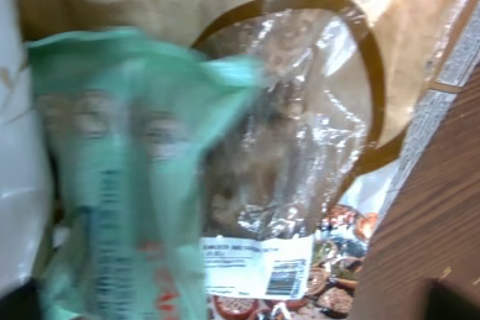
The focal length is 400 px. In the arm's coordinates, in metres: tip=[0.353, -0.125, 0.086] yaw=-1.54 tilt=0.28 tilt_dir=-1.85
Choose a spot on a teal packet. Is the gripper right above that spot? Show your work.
Teal packet: pixel (141, 104)
Going straight down, the gripper lands at: (188, 195)
Offset right in the image ≈ -0.012 m
Offset up in the image ≈ 0.030 m
Image right, in the arm's axes = (cos(yaw), sin(yaw)) = (cos(-1.54), sin(-1.54)) = (0.031, -1.000)
Image up, in the arm's axes = (-sin(yaw), cos(yaw)) = (1.000, 0.031)
Move = offset right * image right + offset up * image up = -0.012 * (0.031, -1.000) + 0.030 * (1.000, 0.031) = (0.030, 0.013) m
Target = tip + move = (0.353, -0.125) + (0.030, 0.013) = (0.383, -0.112) m
Distance to move = sqrt(0.030^2 + 0.013^2) = 0.033 m
Lined up (within 0.02 m)? 0.033 >= 0.02, so no
